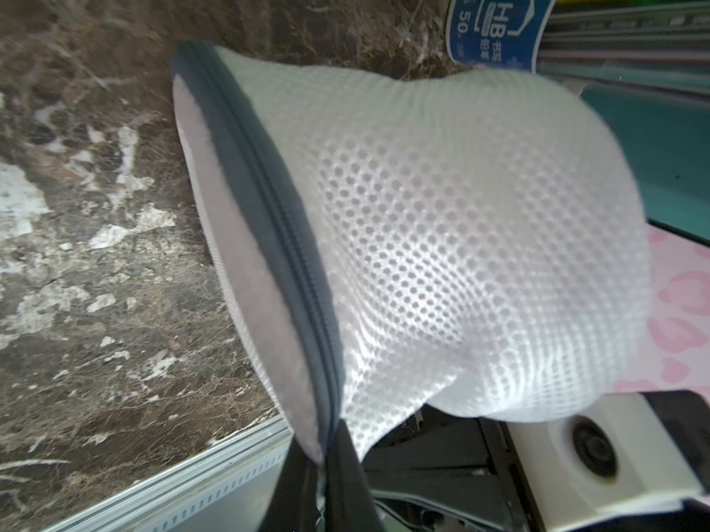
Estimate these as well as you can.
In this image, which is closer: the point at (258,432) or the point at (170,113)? point at (170,113)
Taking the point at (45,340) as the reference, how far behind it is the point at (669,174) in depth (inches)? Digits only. 2.5
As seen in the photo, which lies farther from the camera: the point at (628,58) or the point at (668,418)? point at (628,58)
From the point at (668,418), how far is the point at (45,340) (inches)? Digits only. 11.6
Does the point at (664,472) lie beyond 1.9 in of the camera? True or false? True
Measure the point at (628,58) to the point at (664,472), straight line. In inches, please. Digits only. 7.4
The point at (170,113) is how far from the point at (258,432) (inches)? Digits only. 14.4
